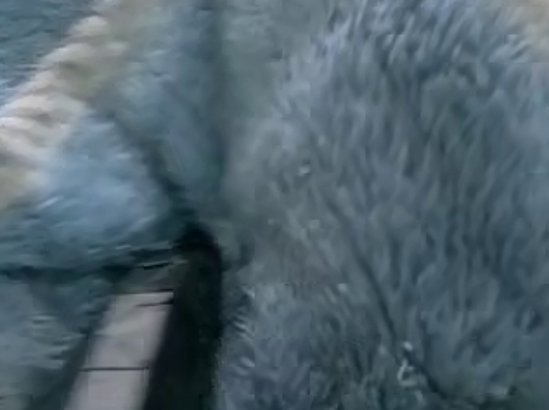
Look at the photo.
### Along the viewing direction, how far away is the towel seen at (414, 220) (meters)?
0.066

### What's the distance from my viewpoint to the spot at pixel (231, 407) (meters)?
0.076

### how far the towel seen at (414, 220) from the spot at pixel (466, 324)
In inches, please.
0.4

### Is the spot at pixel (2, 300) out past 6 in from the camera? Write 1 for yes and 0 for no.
0

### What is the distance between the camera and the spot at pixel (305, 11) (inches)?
3.1

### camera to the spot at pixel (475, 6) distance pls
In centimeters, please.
6.4

